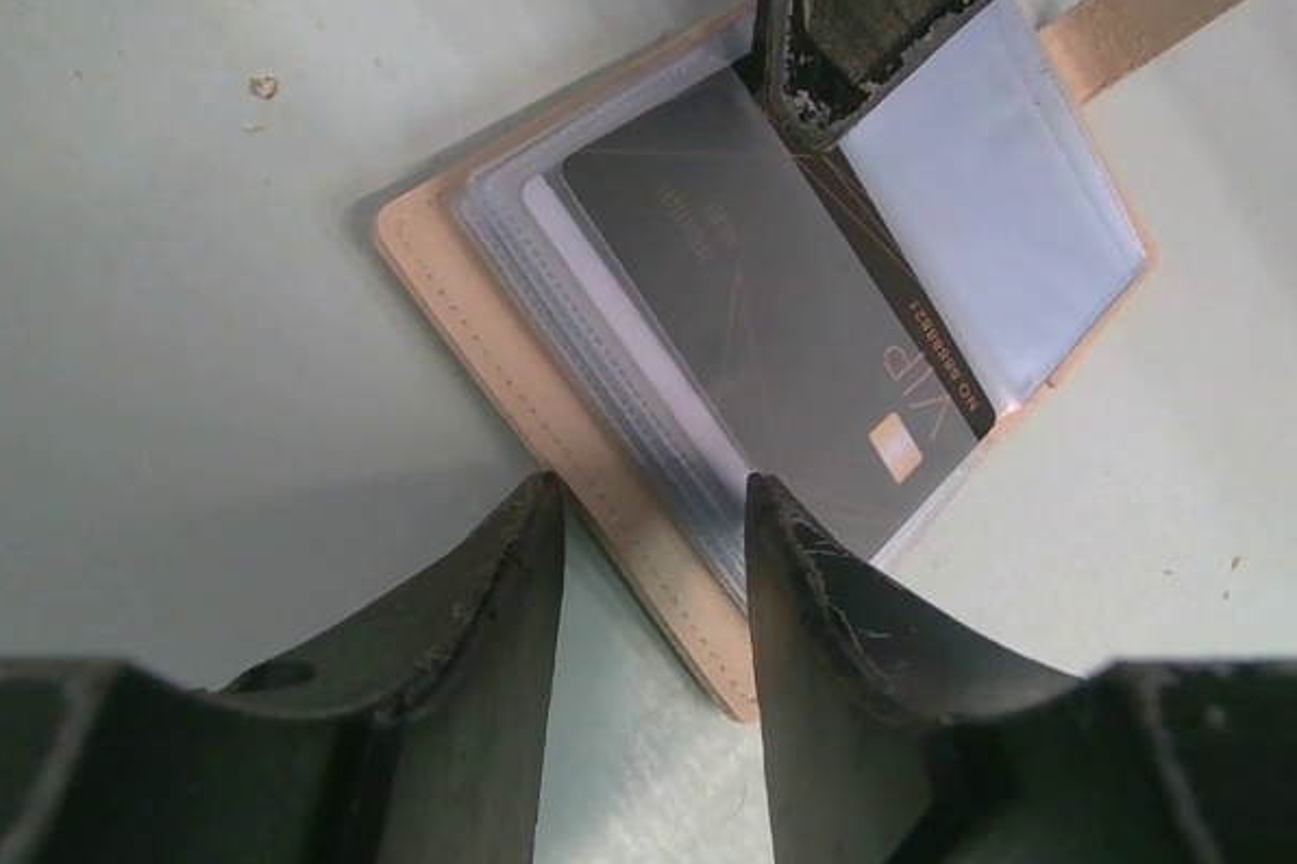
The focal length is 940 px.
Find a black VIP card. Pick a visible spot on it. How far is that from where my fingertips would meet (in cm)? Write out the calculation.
Where the fingertips would meet: at (652, 496), depth ~ 14.9 cm
Black VIP card: at (693, 194), depth ~ 16.2 cm
Forward = object depth - fingertip depth = 16.2 - 14.9 = 1.3 cm
Right of the fingertips ~ 0.7 cm
Down from the fingertips ~ -5.1 cm
Distance = sqrt(forward**2 + right**2 + down**2) = sqrt(1.3**2 + 0.7**2 + (-5.1)**2) = 5.3 cm
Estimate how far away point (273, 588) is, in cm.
13.4
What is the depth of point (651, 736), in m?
0.155
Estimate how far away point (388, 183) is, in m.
0.151
